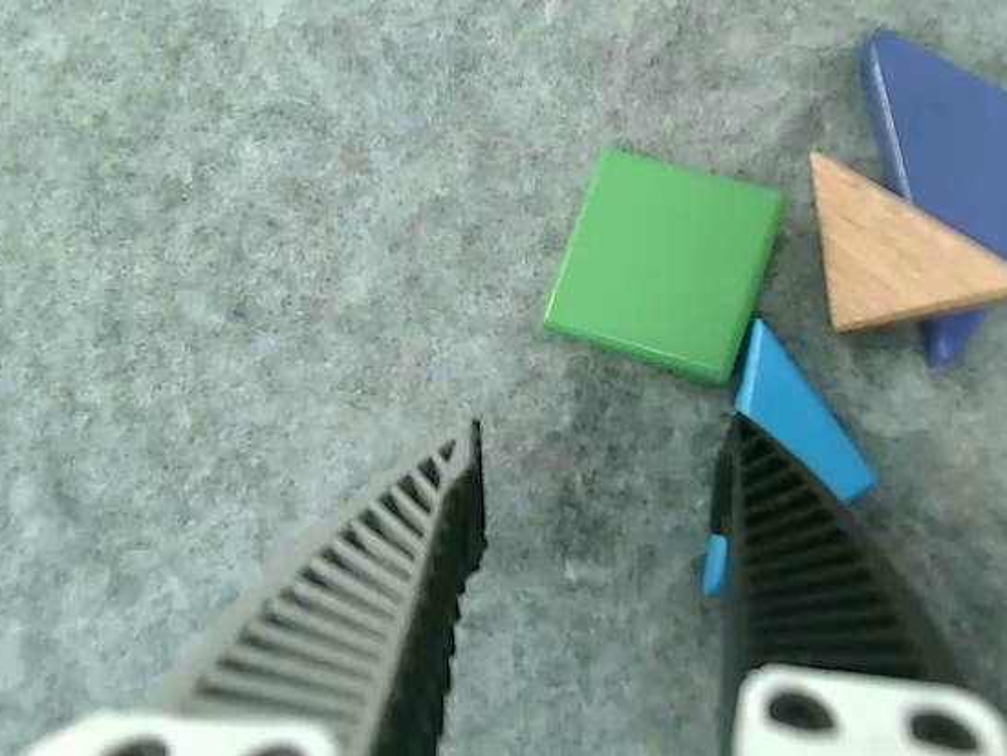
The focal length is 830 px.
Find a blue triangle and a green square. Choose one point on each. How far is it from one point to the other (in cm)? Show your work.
Blue triangle: at (985, 160), depth: about 13.6 cm
Green square: at (669, 249), depth: about 13.6 cm
Offset across the image: about 5.3 cm
Depth offset = 13.6 - 13.6 = 0.0 cm
Straight-line distance = sqrt(offset across the image^2 + depth offset^2) = sqrt(5.3^2 + 0.0^2) = 5.3 cm
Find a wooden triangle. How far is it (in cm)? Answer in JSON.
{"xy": [899, 264], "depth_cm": 12.7}
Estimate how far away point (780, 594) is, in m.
0.087
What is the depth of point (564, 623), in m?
0.135
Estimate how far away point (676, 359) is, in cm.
13.4
